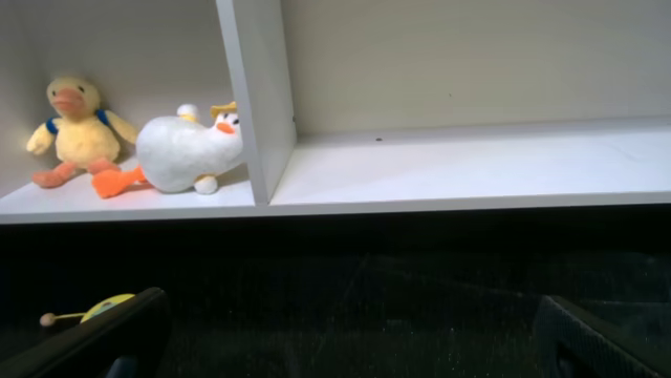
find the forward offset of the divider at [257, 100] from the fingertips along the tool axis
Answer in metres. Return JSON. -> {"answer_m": 0.223}
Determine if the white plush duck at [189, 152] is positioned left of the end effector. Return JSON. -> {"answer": true}
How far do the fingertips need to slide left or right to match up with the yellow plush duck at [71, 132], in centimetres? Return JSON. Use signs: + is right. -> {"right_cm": -31.7}
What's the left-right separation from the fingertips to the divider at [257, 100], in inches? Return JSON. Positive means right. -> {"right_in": -2.8}
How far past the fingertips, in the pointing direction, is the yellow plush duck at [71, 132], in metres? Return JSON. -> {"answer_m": 0.310}
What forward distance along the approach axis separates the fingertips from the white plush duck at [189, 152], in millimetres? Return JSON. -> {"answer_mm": 232}
